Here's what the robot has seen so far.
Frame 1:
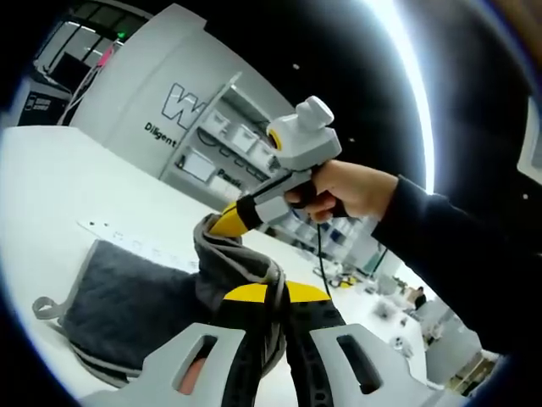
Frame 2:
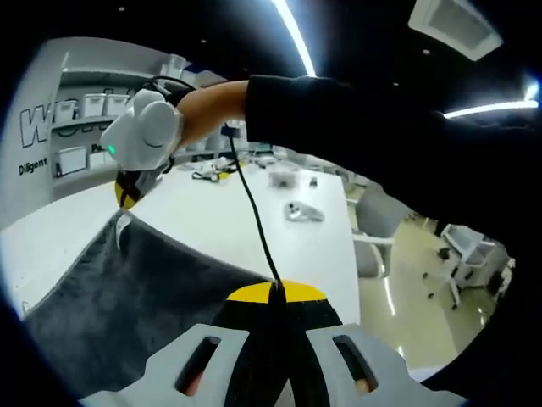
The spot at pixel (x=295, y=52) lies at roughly 2.6 meters from the camera.
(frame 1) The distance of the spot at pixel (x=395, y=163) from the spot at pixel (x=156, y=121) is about 4.1 meters.
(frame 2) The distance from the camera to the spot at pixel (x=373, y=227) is 0.8 meters.
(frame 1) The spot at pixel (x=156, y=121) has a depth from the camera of 1.8 meters.
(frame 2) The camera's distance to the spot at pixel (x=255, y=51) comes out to 2.6 meters.
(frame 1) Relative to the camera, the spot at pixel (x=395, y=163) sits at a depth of 2.8 meters.
